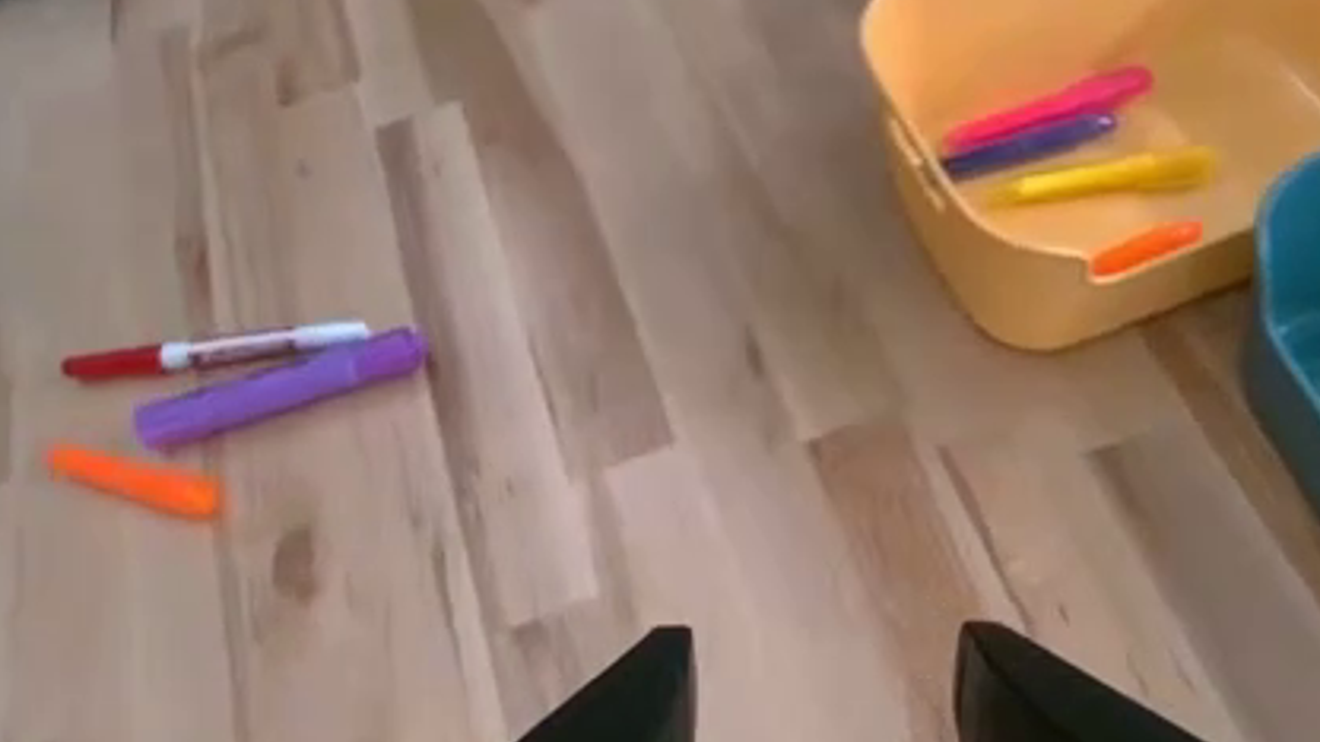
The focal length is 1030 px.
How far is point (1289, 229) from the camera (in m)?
0.332
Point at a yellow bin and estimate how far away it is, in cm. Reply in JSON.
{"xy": [1280, 33], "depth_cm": 42.9}
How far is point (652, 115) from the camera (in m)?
0.479
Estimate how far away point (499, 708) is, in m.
0.355
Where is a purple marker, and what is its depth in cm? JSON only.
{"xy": [223, 407], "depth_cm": 41.6}
